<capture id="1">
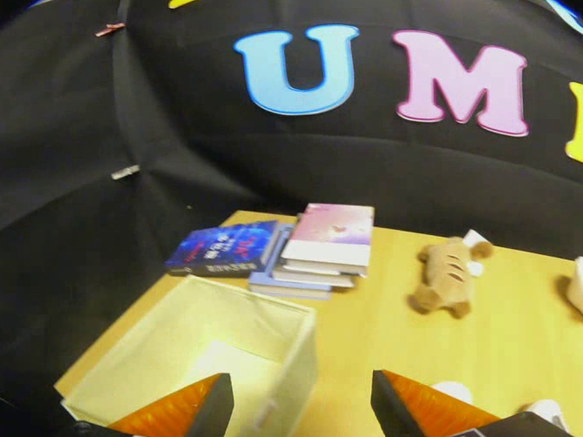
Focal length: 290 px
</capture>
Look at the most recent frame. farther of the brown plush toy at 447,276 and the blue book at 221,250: blue book
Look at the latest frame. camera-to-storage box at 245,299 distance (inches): 13
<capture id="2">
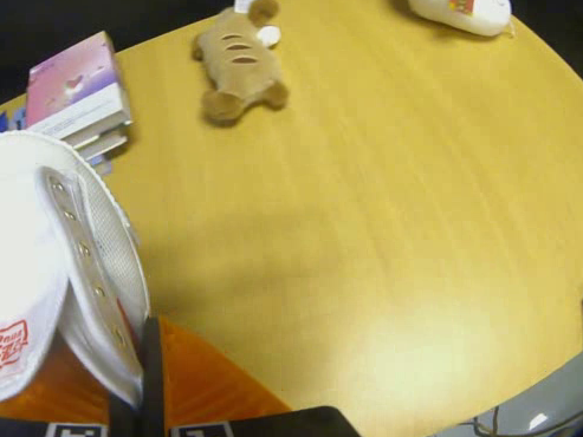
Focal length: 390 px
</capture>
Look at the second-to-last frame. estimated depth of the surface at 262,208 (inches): 37
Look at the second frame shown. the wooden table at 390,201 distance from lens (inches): 17
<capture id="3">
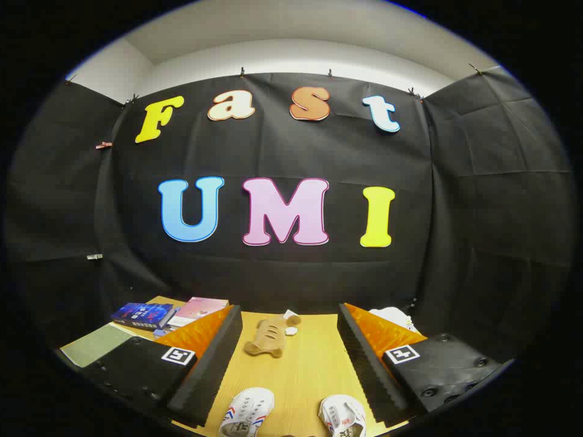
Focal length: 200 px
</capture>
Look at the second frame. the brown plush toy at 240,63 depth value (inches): 19
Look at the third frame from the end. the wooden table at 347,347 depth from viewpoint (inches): 16
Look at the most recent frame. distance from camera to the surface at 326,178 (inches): 32
